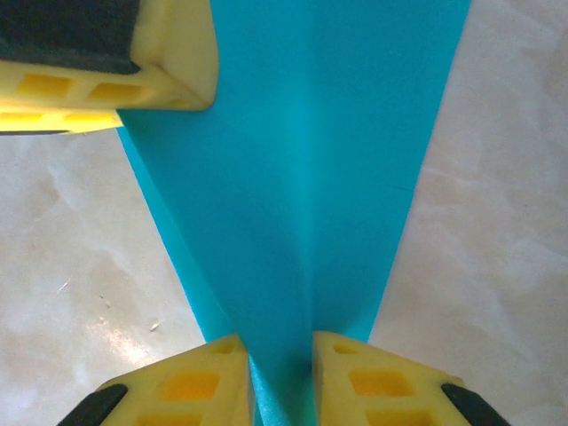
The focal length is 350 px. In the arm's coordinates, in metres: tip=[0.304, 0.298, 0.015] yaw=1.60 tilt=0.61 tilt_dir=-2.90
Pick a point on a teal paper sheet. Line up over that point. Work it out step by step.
Teal paper sheet: pixel (277, 190)
Spot straight below the gripper: (287, 346)
Offset right in the image: about -0.003 m
Offset up in the image: about 0.044 m
Image right, in the arm's axes = (cos(yaw), sin(yaw)) = (cos(1.60), sin(1.60)) = (-0.029, 1.000)
Image up, in the arm's axes = (-sin(yaw), cos(yaw)) = (-1.000, -0.029)
Move = offset right * image right + offset up * image up = -0.003 * (-0.029, 1.000) + 0.044 * (-1.000, -0.029) = (-0.044, -0.004) m
Target = tip + move = (0.304, 0.298) + (-0.044, -0.004) = (0.260, 0.294) m
Distance to move = sqrt((-0.044)^2 + (-0.004)^2) = 0.044 m
Lined up already (within 0.02 m)? 0.044 >= 0.02, so no
